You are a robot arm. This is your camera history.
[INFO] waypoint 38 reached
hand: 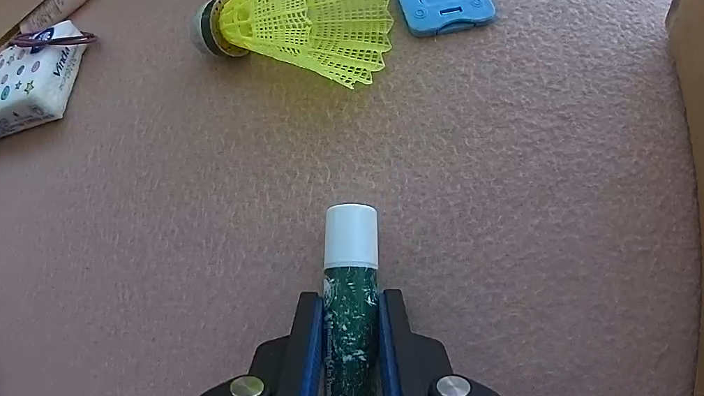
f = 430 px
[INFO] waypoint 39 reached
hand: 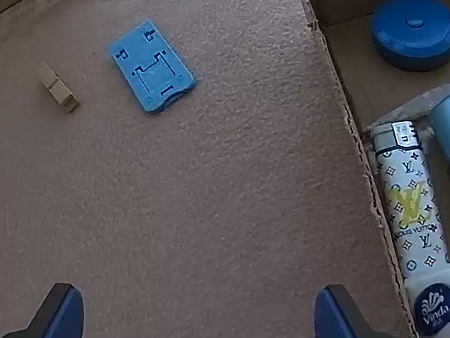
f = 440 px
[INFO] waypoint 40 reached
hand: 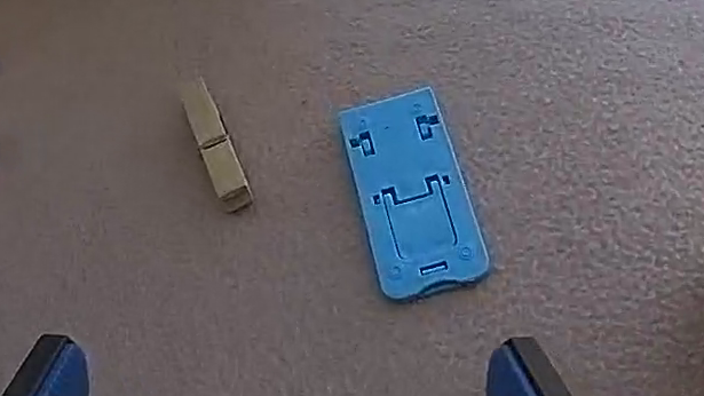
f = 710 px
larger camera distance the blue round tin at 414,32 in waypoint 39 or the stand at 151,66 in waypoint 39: The stand.
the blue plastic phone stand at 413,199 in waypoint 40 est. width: 37 mm.
